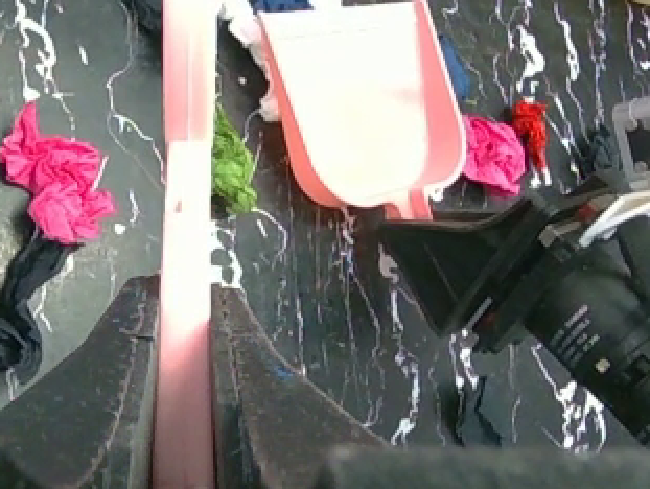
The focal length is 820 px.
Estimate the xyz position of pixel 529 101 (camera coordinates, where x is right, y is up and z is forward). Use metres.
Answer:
(0.156, 0.112, 0.660)

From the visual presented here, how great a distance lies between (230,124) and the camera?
1.555ft

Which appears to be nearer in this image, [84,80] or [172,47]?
[172,47]

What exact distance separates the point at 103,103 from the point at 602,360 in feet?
0.917

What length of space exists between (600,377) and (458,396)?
15.2 cm

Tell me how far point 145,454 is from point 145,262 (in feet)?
1.083

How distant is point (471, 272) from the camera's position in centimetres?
45.3

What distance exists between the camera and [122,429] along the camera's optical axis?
82 mm

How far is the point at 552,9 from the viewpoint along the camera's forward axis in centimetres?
70.4

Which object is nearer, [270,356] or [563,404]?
[270,356]

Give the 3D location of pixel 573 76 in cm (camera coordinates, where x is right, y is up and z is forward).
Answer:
(20.1, 13.9, 70.4)

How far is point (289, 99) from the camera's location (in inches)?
18.45

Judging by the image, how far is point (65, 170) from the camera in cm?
38.2

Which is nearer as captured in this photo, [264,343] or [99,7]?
[264,343]

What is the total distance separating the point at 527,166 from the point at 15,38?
1.299ft

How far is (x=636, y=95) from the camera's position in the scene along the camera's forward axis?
0.761m

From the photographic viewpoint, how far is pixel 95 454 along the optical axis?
7.2cm

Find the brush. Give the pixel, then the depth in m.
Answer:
(191,9), 0.143 m
